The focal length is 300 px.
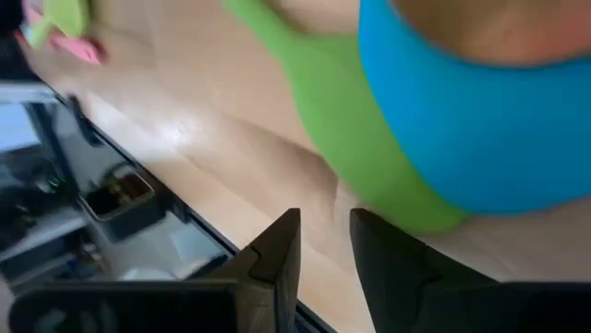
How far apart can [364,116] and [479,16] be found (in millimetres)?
37

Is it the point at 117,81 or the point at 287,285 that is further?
the point at 117,81

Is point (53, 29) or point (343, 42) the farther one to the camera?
point (53, 29)

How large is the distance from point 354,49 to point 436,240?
0.062 m

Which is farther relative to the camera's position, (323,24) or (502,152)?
(323,24)

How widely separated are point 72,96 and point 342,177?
32.4 centimetres

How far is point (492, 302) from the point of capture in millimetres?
40

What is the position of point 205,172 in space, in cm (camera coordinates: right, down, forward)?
(-5.2, 0.3, 17.0)

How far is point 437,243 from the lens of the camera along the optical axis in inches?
3.56

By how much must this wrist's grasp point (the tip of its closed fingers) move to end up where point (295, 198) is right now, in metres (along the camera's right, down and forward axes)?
(-0.011, -0.006, 0.017)

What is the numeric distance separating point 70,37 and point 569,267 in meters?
0.295

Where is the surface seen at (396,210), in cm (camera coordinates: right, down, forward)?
(3.1, 1.3, 9.4)

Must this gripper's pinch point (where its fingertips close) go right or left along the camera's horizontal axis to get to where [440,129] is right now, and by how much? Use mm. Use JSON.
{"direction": "right", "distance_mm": 26}

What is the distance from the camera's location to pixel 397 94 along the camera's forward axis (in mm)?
81

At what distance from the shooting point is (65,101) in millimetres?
324

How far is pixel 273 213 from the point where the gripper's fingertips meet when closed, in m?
0.038

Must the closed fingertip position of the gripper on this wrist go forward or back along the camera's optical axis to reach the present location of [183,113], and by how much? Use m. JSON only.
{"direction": "forward", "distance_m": 0.055}

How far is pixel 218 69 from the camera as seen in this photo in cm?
13.2

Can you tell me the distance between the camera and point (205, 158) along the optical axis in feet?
0.539

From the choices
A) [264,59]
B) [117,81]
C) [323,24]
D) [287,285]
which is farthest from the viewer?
[117,81]

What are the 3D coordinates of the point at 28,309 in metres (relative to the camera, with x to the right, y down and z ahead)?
(-0.032, 0.017, 0.035)

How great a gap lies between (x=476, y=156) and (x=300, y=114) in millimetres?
57

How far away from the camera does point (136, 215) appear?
8.95 inches

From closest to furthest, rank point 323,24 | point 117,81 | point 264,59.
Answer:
point 323,24
point 264,59
point 117,81

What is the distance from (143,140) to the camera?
214 mm

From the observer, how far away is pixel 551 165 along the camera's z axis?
0.209ft
